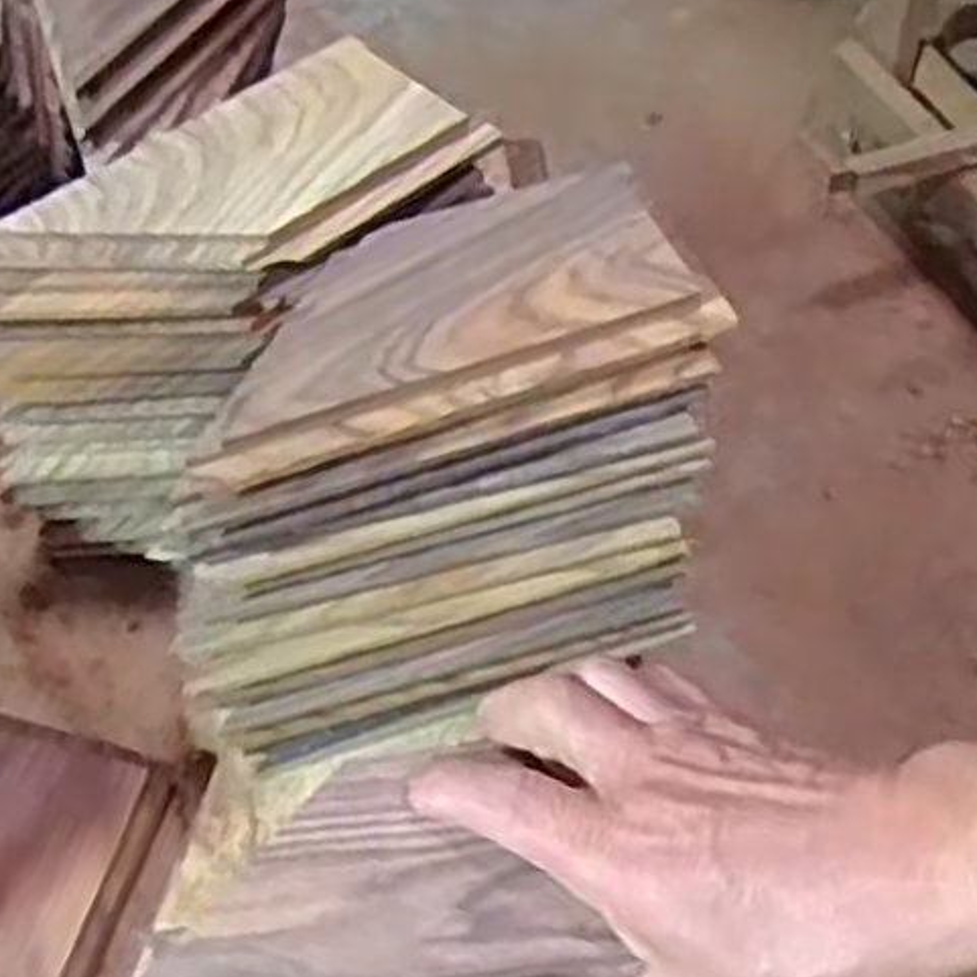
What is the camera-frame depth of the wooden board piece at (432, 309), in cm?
49.0
